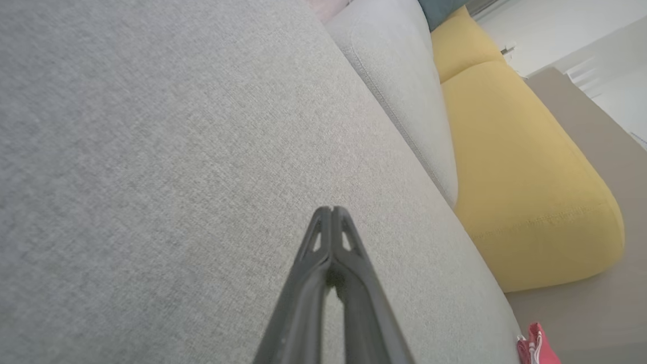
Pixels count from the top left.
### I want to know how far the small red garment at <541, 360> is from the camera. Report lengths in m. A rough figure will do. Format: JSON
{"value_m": 0.46}

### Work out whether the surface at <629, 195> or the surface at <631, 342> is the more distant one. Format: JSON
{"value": "surface at <629, 195>"}

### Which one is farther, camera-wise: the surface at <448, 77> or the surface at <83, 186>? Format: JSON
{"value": "surface at <448, 77>"}

